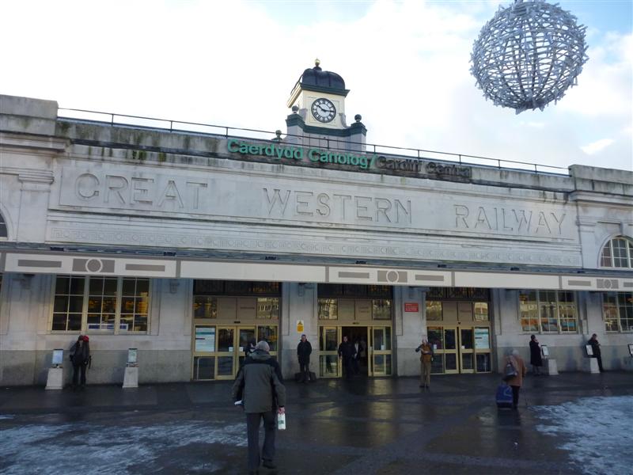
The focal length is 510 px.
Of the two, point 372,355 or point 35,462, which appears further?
point 372,355

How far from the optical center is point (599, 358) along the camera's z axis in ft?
70.5

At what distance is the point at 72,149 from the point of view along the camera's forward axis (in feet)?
56.0

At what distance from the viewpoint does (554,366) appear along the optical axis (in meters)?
20.3

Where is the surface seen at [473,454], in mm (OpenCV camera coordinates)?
(2632, 3626, 8469)

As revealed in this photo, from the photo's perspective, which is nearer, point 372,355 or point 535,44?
point 535,44

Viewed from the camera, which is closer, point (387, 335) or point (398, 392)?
point (398, 392)

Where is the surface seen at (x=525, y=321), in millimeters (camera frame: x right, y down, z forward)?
(9057, 3647, 21875)

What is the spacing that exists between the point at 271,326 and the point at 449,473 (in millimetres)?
11973

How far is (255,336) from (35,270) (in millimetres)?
7648

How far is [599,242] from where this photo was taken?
2342cm

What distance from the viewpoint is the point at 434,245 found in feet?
67.8

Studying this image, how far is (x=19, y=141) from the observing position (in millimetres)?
16391

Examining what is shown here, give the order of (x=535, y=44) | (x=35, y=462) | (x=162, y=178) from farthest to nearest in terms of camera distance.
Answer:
(x=162, y=178), (x=535, y=44), (x=35, y=462)

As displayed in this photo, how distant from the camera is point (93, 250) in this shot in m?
15.9

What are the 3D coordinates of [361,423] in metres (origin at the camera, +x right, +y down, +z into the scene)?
(0.97, 4.01, 10.91)

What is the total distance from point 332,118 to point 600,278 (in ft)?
108

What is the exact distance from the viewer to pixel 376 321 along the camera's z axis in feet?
65.8

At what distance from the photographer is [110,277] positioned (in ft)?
56.2

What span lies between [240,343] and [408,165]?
9902 millimetres

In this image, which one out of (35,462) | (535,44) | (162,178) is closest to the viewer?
(35,462)

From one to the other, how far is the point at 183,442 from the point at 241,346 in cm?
935

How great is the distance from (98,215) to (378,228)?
403 inches
